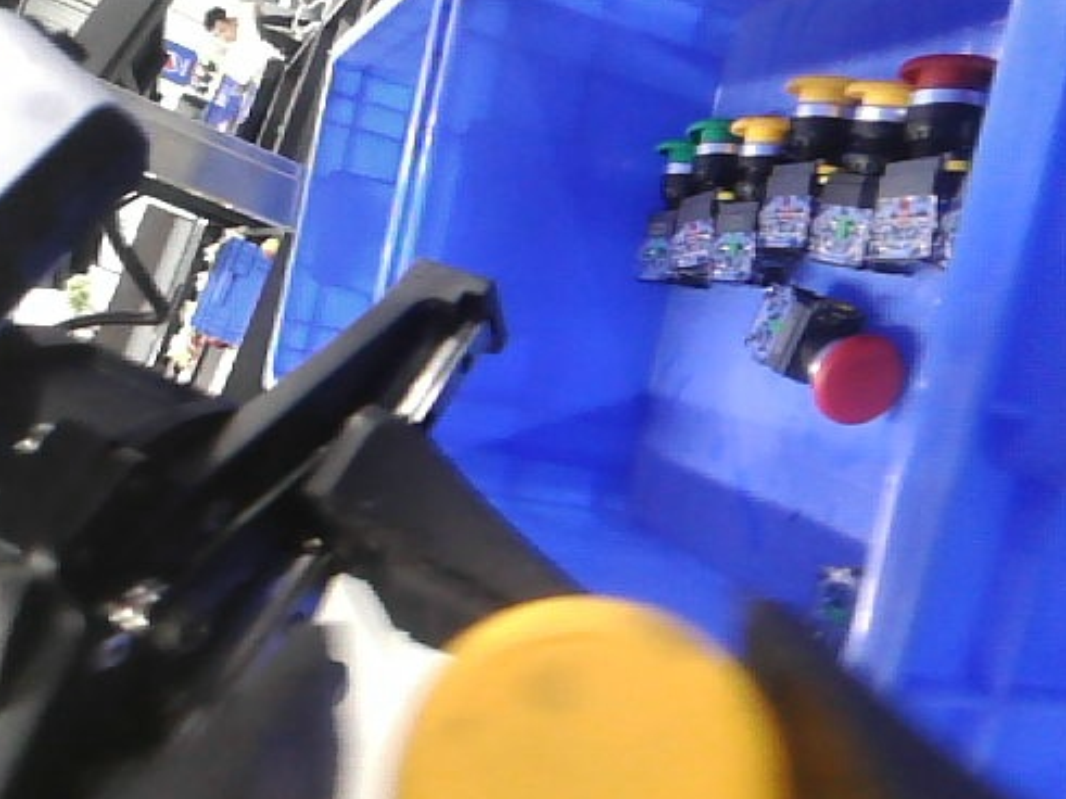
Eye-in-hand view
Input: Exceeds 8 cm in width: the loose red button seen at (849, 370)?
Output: nope
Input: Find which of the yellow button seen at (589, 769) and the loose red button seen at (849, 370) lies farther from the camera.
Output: the loose red button
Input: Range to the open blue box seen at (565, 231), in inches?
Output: 23 in
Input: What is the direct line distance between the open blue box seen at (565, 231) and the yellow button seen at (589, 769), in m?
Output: 0.51 m
